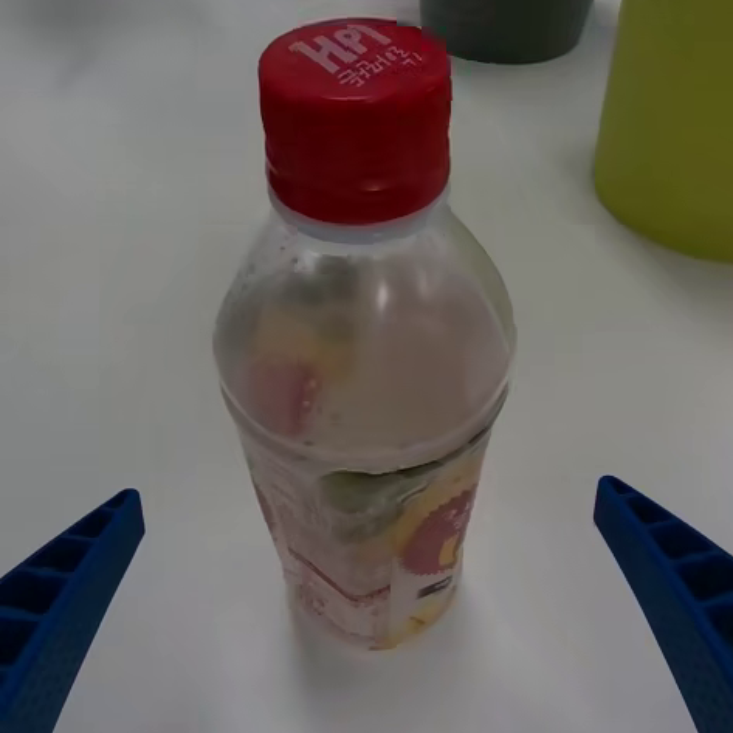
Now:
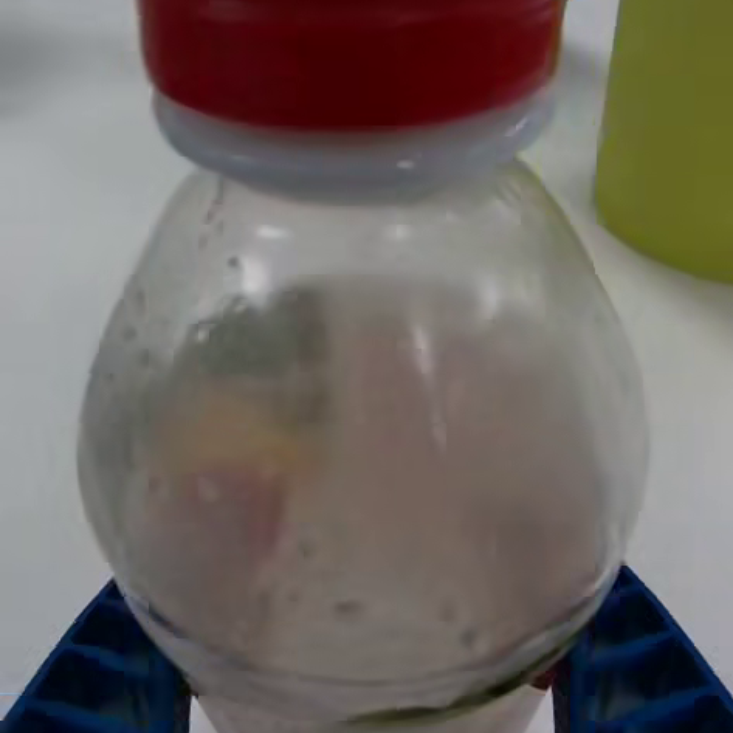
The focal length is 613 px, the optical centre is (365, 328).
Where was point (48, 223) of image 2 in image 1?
[118, 167]
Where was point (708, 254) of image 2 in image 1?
[678, 230]
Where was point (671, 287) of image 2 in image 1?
[643, 257]
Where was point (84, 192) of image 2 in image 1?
[148, 141]
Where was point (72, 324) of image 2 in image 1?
[136, 255]
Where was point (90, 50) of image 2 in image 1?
out of view
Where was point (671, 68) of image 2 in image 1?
[654, 65]
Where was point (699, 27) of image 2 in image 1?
[676, 32]
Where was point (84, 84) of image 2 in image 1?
[149, 34]
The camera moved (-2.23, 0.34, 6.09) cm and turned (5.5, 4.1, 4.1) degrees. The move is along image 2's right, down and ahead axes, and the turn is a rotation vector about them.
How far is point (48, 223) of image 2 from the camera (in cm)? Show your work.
In image 1: (118, 167)
Lens distortion: small
With the camera's turn undone = (118, 167) rotated by (-5.5, -4.1, -4.1) degrees = (62, 244)
Parallax in y = 244 - 223 = 21 px
Pixels from centre = 244 - 328 = -84 px
Depth = (focal length * move down - pixels from centre * move ahead) / parallax = (613 * 0.34 - (-84) * 6.09) / 21 = (208.42 - (-511.56)) / 21 = 719.98 / 21 = 34.3 cm
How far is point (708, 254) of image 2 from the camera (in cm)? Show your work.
In image 1: (678, 230)
Lens distortion: small
With the camera's turn undone = (678, 230) rotated by (-5.5, -4.1, -4.1) degrees = (616, 272)
Parallax in x = 616 - 708 = -92 px
Pixels from centre = 616 - 365 = 251 px
Depth = (focal length * move right - pixels from centre * move ahead) / parallax = (613 * (-2.23) - 251 * 6.09) / (-92) = (-1366.99 - 1528.59) / (-92) = -2895.58 / (-92) = 31.5 cm
